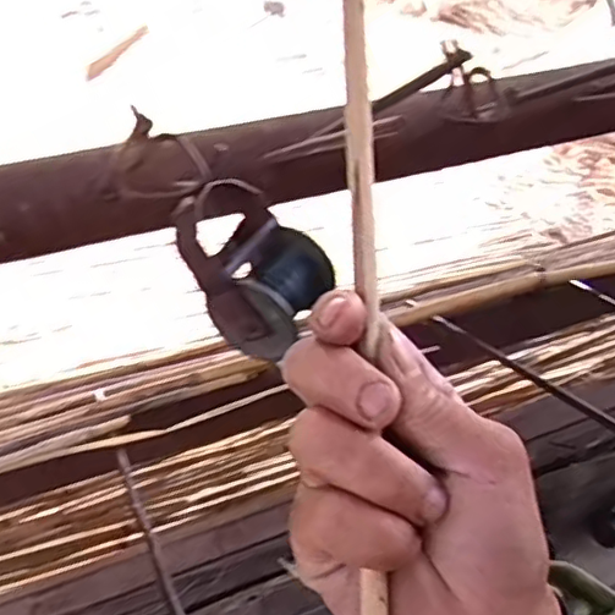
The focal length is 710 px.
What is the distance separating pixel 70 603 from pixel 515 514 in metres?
0.49

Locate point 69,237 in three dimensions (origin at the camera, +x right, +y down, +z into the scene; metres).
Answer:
(-0.176, -0.050, 0.551)

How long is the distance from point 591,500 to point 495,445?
69.2 cm

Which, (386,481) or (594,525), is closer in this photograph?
(386,481)

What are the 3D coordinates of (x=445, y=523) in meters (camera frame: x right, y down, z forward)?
(0.041, 0.065, 0.206)

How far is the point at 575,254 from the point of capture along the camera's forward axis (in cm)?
90.1

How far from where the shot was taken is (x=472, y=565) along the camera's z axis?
0.664ft

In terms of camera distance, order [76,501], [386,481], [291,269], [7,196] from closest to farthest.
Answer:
[386,481]
[291,269]
[7,196]
[76,501]

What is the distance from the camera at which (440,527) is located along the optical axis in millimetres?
207

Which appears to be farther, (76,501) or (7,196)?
(76,501)

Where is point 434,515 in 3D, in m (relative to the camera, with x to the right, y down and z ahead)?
(0.038, 0.061, 0.204)

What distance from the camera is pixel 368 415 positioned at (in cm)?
20.3

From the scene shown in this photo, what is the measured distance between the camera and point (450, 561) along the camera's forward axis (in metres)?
0.21

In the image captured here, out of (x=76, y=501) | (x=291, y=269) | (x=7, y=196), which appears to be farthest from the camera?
(x=76, y=501)

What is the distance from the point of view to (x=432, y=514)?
0.669ft

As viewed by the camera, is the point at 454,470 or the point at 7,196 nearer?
the point at 454,470

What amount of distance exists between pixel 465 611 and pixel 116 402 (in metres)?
0.44

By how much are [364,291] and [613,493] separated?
28.84 inches

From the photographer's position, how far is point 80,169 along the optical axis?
544mm

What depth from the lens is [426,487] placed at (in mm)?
203

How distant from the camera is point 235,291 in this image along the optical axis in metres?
0.31

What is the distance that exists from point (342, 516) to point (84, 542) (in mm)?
729

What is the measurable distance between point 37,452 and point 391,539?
39.1 centimetres
